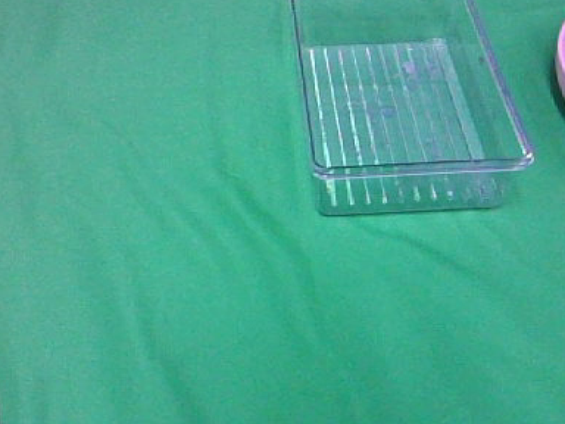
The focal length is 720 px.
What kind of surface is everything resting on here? A wrinkled green cloth
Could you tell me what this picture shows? A clear plastic container with a ridged bottom sits on a green cloth, with part of a pinkish object just visible at the right edge.
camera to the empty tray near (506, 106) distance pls Roughly 46.2 cm from the viewpoint.
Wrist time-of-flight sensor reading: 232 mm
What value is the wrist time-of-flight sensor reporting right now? The wrist time-of-flight sensor is reporting 232 mm.
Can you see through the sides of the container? Yes, it's see-through
